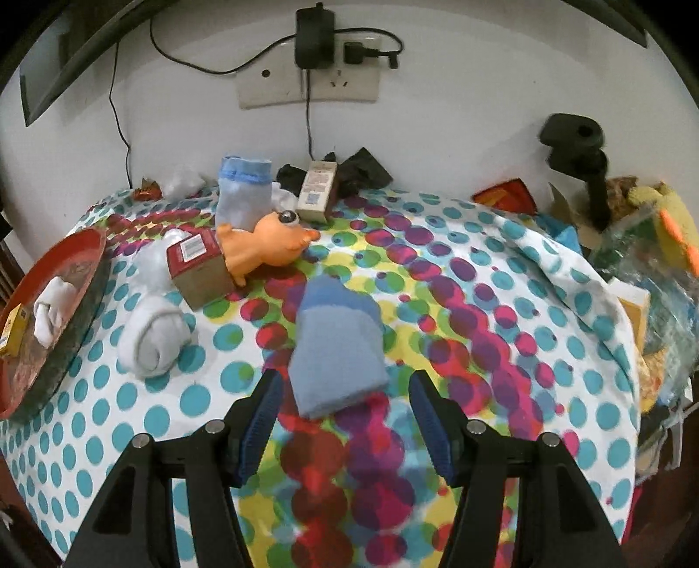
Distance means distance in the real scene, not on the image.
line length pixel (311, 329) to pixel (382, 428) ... 7.0cm.
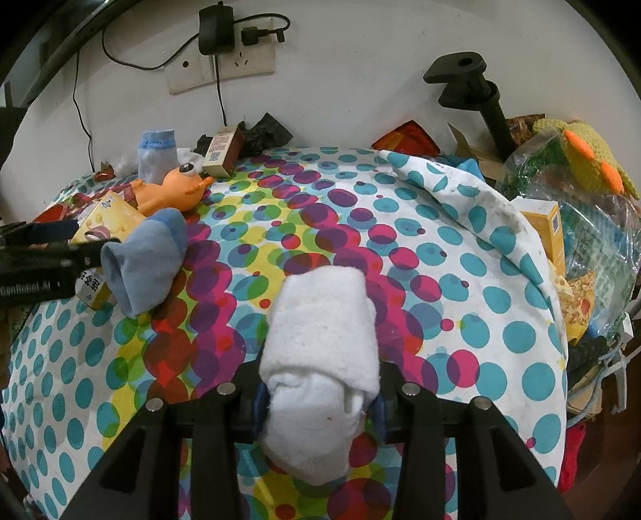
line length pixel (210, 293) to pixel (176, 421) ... 10.4cm.
